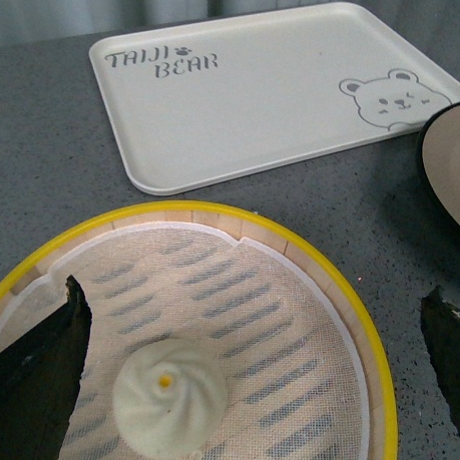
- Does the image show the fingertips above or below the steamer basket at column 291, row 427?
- Above
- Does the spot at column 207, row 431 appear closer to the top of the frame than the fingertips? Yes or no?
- No
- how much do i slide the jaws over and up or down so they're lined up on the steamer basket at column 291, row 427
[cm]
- Right by 3.2 cm; down by 13.2 cm
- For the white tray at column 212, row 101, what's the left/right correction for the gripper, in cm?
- Left by 1.1 cm
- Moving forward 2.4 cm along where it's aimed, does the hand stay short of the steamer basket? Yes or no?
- Yes
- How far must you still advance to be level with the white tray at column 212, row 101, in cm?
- 36.6 cm
